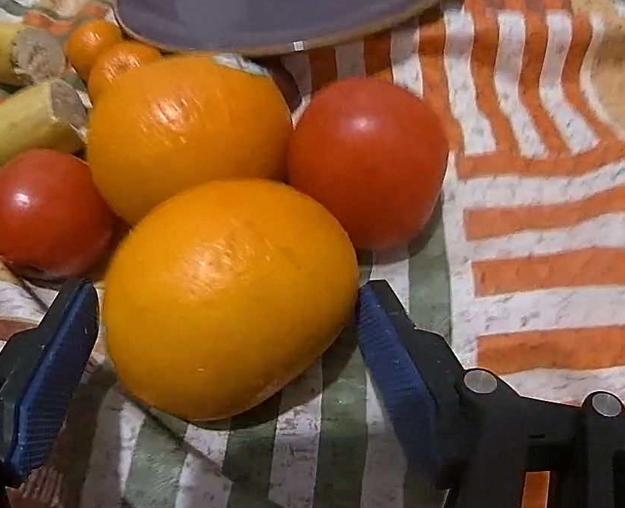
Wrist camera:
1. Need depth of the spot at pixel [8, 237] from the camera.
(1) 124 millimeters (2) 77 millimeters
1
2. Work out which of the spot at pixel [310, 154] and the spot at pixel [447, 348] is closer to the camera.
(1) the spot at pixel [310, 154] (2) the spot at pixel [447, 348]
2
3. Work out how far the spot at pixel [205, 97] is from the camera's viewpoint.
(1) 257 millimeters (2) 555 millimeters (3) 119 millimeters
3
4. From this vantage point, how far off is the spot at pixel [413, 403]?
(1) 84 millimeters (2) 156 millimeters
1
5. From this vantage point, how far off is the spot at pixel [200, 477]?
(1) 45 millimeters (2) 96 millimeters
2
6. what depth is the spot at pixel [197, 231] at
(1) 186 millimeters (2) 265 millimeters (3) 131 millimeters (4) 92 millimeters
4
